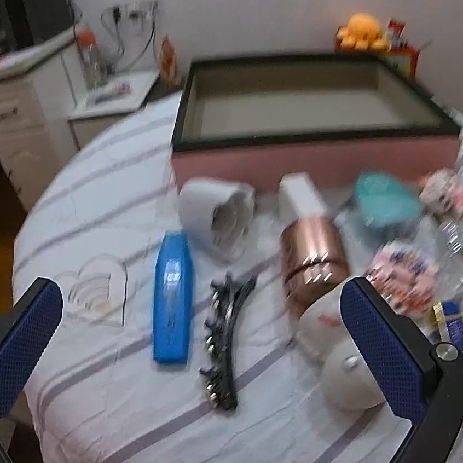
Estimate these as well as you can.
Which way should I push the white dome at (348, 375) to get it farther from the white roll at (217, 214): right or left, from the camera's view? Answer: right
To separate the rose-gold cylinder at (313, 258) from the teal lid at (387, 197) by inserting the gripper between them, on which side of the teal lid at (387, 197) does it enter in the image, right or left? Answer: left
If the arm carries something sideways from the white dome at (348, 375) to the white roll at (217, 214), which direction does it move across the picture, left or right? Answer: left
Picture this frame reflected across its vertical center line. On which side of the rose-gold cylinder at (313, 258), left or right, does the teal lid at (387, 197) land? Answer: left
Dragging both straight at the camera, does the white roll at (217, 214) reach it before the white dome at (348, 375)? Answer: no
